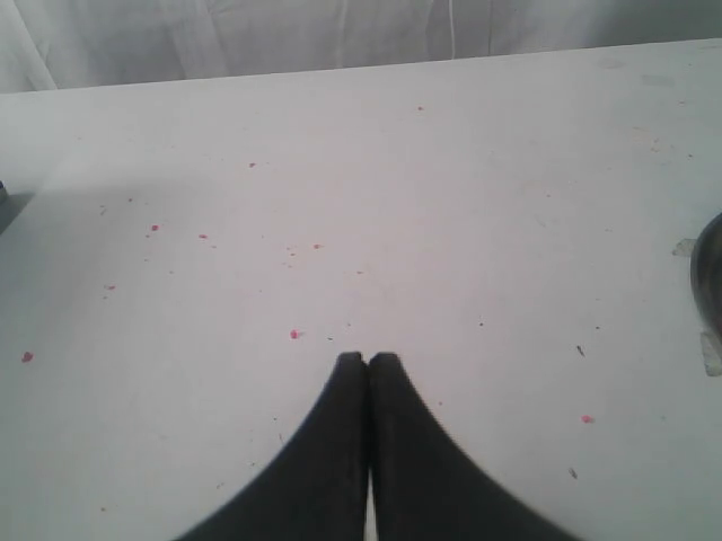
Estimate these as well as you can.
Which lies at a shorter distance from the camera: the spot at column 47, row 407 or the spot at column 141, row 107?
A) the spot at column 141, row 107
B) the spot at column 47, row 407
=> B)
Which lies at a shorter distance from the camera: the spot at column 521, row 97 or the spot at column 489, row 362?
A) the spot at column 489, row 362
B) the spot at column 521, row 97
=> A)
Which lies at a shorter distance from the camera: the spot at column 78, row 399 or the spot at column 168, row 254?
A) the spot at column 78, row 399
B) the spot at column 168, row 254
=> A)
What depth would a depth sensor at the camera report for the spot at column 361, row 366?
A) 7.7cm
B) 10.9cm
=> B)
